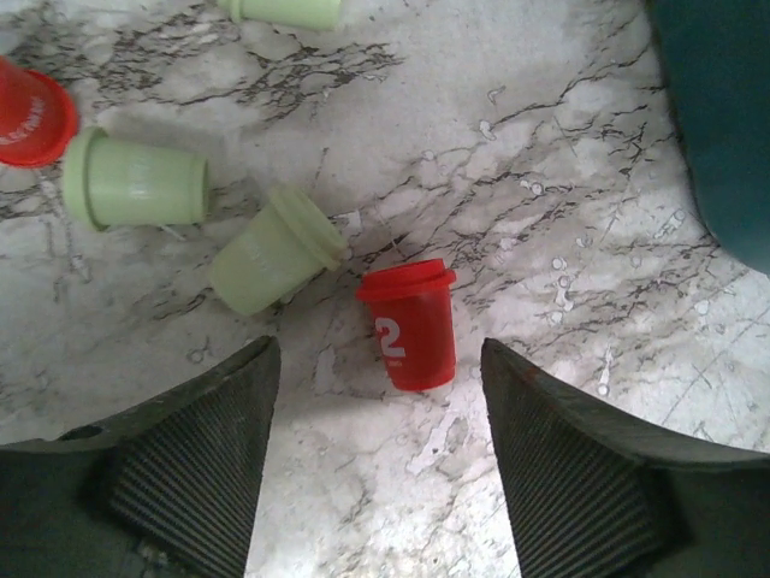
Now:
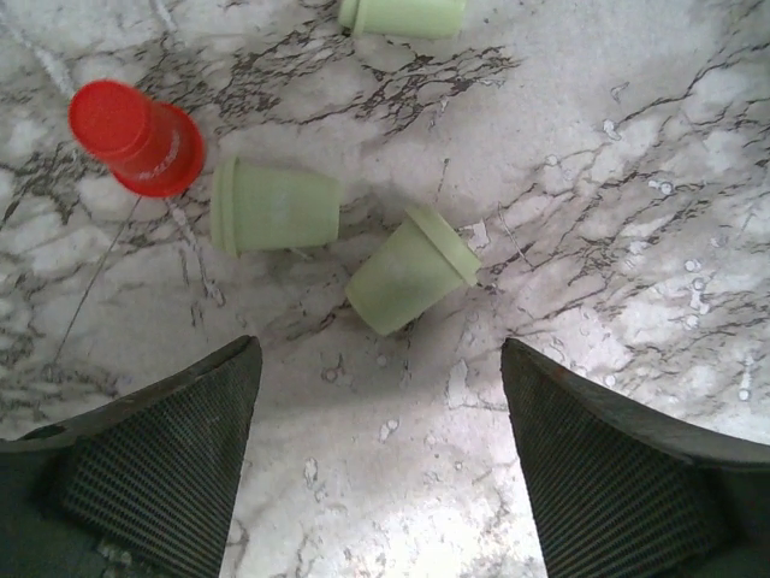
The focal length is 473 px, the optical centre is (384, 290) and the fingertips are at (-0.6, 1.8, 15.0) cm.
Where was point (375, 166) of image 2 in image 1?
[255, 151]
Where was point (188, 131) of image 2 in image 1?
[57, 101]
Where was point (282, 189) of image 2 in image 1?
[140, 164]
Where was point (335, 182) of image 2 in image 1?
[201, 160]
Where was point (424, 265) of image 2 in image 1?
[283, 249]
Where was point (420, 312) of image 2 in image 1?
[281, 296]
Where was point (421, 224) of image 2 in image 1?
[280, 209]
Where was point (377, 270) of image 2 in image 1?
[238, 252]
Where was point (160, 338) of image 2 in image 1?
[19, 313]
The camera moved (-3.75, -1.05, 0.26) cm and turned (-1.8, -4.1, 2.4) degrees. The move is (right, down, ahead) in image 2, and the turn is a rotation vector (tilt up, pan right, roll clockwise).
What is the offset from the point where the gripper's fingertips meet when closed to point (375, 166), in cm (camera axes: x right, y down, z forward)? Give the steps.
Match in image 1: (255, 151)
Lens distortion: small
Without the rotation = (255, 151) rotated by (1.8, 4.1, -2.4) degrees = (284, 142)
Shift in x = 284 − 375 = -91 px
Pixels from centre = 284 − 384 = -100 px
Depth = (focal length × move right − pixels from centre × move ahead) / shift = (473 × (-3.75) − (-100) × 0.26) / (-91) = (-1773.75 − (-26)) / (-91) = -1747.75 / (-91) = 19.2 cm
Right of the camera = (x − centre x) × depth / focal length = (375 − 384) × 19.2 / 473 = -0.4 cm
Down from the camera = (y − centre y) × depth / focal length = (166 − 290) × 19.2 / 473 = -5.0 cm
From the fingertips = (right, down, depth) − fingertips = (-0.4, -5.0, 19.2) − (-0.6, 1.8, 15.0) = (0.2, -6.8, 4.2) cm
If I closed now, would that point be between the fingertips? no
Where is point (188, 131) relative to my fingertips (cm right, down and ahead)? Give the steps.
Match in image 1: (57, 101)
Lens distortion: small
Without the rotation = (57, 101) rotated by (1.8, 4.1, -2.4) degrees = (94, 105)
Shift in x = 94 − 188 = -94 px
Pixels from centre = 94 − 384 = -290 px
Depth = (focal length × move right − pixels from centre × move ahead) / shift = (473 × (-3.75) − (-290) × 0.26) / (-94) = (-1773.75 − (-75.4)) / (-94) = -1698.35 / (-94) = 18.1 cm
Right of the camera ≈ -7.6 cm
Down from the camera ≈ -6.1 cm
From the fingertips = (right, down, depth) − fingertips = (-7.6, -6.1, 18.1) − (-0.6, 1.8, 15.0) = (-7.0, -7.9, 3.1) cm
If I closed now, would that point be between the fingertips? no
